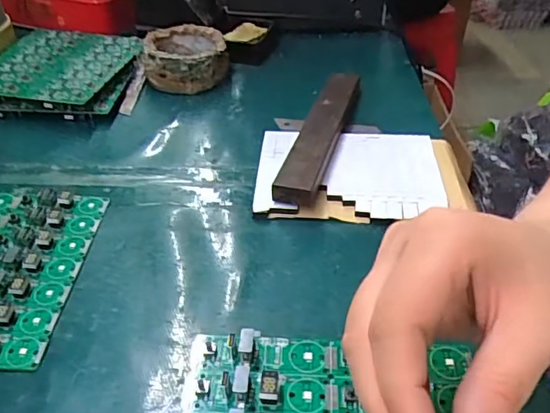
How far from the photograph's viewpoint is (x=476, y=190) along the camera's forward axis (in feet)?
3.767

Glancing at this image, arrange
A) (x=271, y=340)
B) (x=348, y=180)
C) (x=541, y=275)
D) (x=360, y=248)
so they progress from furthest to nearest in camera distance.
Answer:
(x=348, y=180)
(x=360, y=248)
(x=271, y=340)
(x=541, y=275)

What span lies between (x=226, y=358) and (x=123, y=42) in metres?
0.416

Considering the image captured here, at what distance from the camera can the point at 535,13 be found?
2.544 metres

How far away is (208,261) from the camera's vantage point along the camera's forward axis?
35.8 cm

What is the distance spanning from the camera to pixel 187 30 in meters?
0.567

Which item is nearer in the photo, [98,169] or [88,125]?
[98,169]

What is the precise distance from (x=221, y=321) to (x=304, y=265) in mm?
69

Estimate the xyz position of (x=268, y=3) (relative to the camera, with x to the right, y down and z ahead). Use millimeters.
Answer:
(-7, -241, 635)

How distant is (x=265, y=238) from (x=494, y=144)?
3.216ft

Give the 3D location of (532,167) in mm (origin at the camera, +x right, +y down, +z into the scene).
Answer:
(525, -80, 1094)

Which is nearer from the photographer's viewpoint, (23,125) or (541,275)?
(541,275)

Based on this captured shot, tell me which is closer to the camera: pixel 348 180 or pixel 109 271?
pixel 109 271

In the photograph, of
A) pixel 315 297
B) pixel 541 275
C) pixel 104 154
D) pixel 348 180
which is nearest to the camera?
pixel 541 275

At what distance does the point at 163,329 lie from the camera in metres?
0.316

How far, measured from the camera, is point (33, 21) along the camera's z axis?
66.3cm

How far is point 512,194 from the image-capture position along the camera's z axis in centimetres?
114.1

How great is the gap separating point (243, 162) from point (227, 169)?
0.016 metres

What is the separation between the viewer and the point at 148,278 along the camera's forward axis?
0.347 metres

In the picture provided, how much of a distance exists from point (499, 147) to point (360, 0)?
2.319 ft

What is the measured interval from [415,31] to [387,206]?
46.94 inches

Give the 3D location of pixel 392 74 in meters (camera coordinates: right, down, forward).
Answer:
(0.124, -0.140, 0.569)

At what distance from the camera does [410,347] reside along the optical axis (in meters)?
0.159
